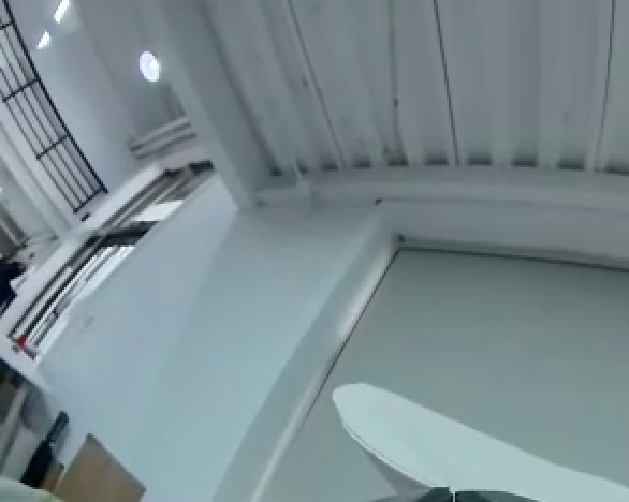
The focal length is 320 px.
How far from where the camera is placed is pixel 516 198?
51.35 inches

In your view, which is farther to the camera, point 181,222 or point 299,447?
point 181,222

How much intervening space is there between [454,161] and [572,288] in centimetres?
89.5

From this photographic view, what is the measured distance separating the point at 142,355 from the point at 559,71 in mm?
2266

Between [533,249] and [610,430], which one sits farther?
[533,249]

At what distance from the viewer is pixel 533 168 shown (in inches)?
53.19

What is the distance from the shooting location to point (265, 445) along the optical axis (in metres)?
1.030

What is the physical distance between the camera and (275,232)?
1.950 metres

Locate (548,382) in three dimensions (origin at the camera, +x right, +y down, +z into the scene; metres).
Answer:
(0.746, 0.418, 0.805)

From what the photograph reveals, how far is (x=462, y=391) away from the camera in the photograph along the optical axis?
0.937 meters

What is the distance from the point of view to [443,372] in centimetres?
103.3

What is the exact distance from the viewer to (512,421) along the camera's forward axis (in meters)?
0.772

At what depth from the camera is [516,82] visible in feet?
3.941

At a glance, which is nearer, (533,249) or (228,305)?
(533,249)

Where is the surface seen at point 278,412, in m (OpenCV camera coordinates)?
(-0.156, 0.551, 1.089)

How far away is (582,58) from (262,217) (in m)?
1.887

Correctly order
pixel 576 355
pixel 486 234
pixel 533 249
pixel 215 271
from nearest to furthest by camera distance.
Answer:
pixel 576 355 → pixel 533 249 → pixel 486 234 → pixel 215 271

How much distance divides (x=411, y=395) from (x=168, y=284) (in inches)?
63.64

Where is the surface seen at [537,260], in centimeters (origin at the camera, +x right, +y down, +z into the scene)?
(99.0, 0.2, 124.6)

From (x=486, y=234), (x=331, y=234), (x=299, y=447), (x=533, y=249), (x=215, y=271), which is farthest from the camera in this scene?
(x=215, y=271)

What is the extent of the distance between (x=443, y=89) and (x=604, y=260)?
109.7 cm

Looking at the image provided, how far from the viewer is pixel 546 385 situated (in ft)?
2.633

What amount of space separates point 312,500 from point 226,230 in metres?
1.739
